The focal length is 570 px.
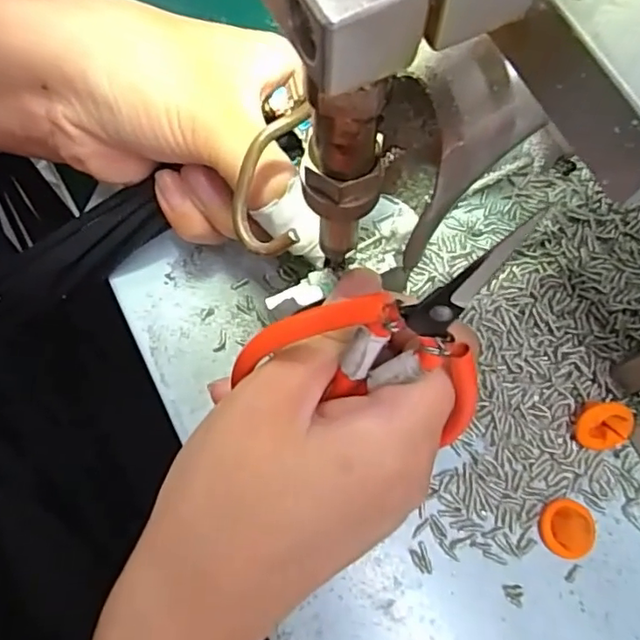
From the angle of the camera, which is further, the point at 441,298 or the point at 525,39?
the point at 441,298

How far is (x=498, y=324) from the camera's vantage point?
22.3 cm

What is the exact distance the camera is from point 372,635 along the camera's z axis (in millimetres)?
190

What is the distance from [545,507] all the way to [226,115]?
0.560 ft

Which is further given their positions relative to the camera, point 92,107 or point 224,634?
point 92,107

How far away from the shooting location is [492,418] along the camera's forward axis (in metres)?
0.213

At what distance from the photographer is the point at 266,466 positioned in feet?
0.470

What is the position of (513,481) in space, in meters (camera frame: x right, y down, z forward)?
(0.071, 0.060, 0.206)

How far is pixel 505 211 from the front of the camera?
24.2cm

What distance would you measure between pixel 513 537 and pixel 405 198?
4.97 inches

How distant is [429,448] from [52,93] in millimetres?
153

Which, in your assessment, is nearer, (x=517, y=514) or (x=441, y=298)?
(x=441, y=298)

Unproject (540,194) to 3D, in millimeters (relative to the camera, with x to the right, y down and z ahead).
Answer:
(95, -54, 243)

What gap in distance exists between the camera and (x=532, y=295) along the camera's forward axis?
228mm

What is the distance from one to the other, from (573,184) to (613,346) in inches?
2.88

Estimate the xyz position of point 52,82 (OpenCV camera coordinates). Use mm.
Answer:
(-79, -70, 178)

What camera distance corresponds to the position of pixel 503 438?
0.211 metres

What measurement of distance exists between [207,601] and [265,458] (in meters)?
0.039

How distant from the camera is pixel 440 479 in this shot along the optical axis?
20.7 cm

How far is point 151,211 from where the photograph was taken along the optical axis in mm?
210

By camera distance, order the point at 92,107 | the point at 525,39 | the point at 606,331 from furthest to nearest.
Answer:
the point at 606,331 → the point at 92,107 → the point at 525,39

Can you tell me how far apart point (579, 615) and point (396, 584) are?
6.5cm

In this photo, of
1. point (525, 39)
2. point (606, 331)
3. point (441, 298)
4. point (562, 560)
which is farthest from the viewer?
point (606, 331)
